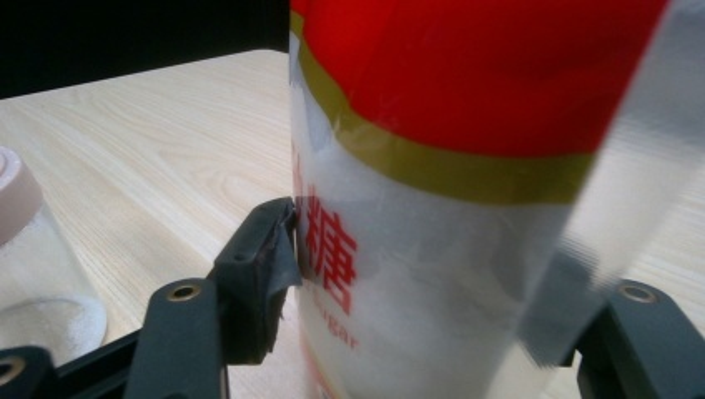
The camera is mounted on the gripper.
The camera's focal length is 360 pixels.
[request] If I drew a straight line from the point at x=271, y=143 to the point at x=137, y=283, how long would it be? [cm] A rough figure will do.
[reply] approximately 20 centimeters
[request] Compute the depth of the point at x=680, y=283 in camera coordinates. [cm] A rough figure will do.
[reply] approximately 20 centimeters
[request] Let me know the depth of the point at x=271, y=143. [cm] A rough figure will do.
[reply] approximately 37 centimeters
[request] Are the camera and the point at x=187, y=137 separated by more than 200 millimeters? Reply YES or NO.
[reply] YES
